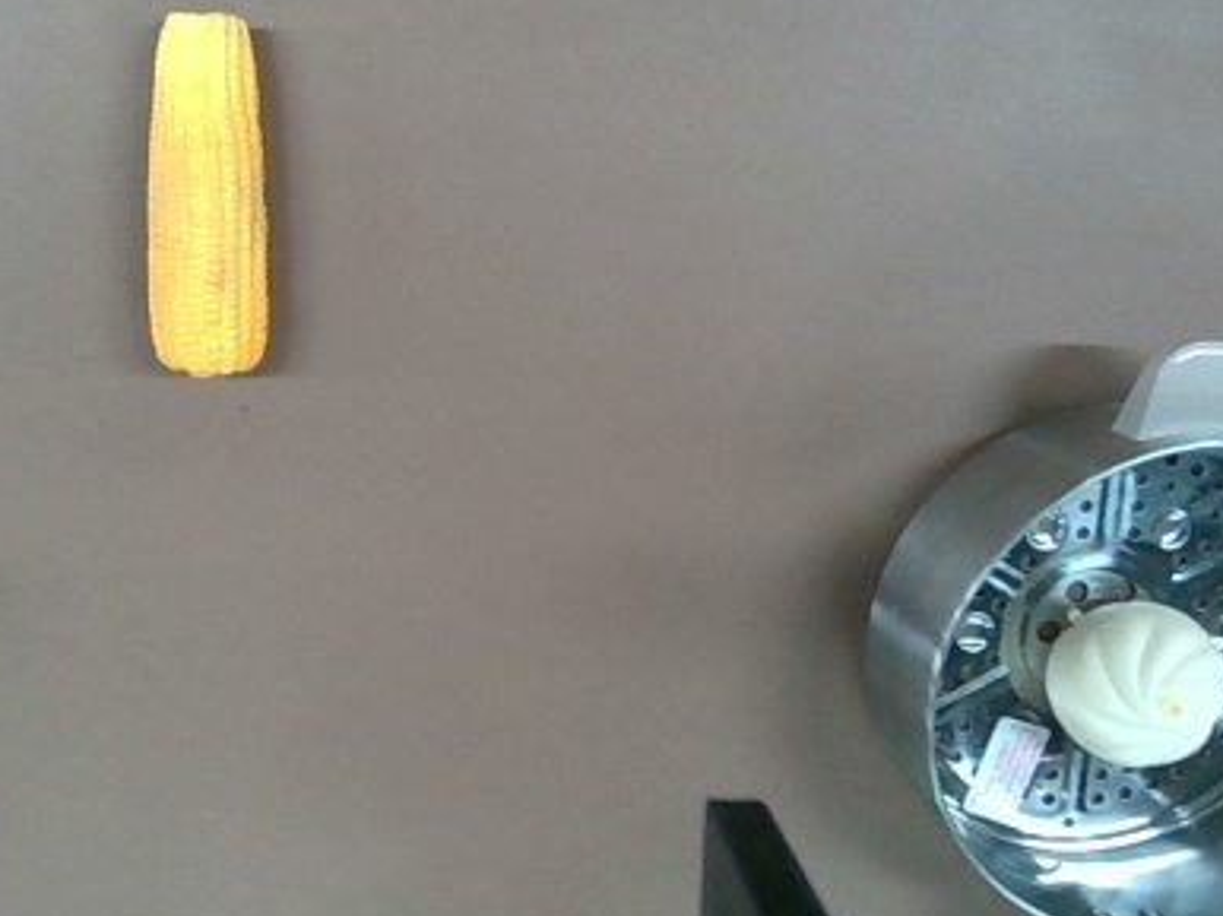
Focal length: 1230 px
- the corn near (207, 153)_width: 46 millimetres
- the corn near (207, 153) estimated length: 151 millimetres
